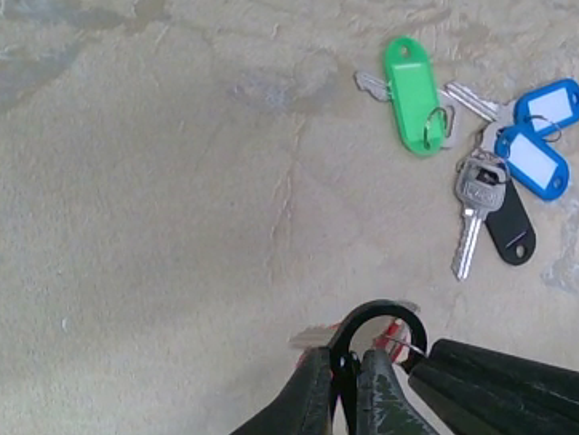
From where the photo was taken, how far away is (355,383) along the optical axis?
120 millimetres

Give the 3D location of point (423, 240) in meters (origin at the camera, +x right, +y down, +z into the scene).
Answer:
(0.057, 0.010, 0.259)

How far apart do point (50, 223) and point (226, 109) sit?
0.069m

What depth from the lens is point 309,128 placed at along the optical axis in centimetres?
24.0

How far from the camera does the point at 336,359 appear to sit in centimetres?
13.5

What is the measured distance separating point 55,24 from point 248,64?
0.204 feet

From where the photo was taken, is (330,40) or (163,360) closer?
(163,360)

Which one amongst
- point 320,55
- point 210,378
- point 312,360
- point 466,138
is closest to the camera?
point 312,360

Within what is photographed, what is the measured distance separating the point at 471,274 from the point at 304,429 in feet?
0.637

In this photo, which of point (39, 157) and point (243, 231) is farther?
point (243, 231)

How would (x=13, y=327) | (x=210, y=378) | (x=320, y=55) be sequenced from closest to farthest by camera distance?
(x=13, y=327) → (x=210, y=378) → (x=320, y=55)

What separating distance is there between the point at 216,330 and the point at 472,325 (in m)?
0.117

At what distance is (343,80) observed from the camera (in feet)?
0.808

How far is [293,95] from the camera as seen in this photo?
0.779ft

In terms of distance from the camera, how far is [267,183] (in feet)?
0.763

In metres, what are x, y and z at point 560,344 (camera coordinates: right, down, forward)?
(0.134, 0.063, 0.291)

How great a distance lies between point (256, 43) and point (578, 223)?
0.594ft

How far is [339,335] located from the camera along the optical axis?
0.142 m

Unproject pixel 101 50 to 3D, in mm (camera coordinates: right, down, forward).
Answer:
(-59, -53, 212)

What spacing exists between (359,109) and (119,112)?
90 millimetres

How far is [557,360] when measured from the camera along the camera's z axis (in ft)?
0.950

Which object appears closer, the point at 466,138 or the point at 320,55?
the point at 320,55

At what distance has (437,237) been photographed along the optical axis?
0.262 metres
